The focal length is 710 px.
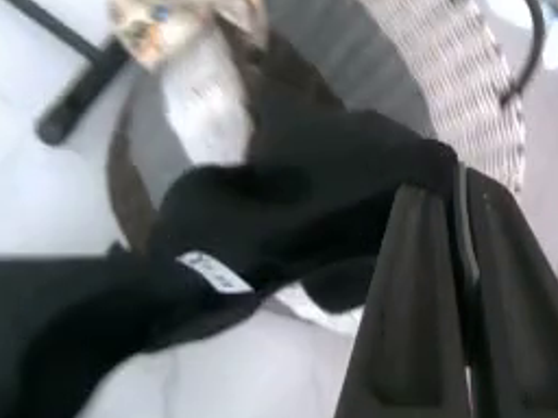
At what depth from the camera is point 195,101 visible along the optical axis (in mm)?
664

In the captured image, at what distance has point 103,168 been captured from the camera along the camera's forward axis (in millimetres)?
1011

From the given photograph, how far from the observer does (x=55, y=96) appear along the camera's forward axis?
3.286 ft

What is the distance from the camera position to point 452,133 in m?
0.826

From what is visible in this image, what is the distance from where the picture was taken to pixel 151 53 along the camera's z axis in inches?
25.00

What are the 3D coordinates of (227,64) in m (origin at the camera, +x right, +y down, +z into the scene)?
(-0.040, -0.120, 0.598)

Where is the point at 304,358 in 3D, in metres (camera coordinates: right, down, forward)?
(0.042, 0.230, 1.089)

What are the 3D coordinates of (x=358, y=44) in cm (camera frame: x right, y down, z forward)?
(10.6, -21.5, 91.6)

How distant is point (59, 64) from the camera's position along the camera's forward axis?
3.327 ft

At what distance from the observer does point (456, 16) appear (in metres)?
0.772

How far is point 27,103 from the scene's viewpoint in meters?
0.985

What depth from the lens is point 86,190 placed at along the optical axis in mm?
996
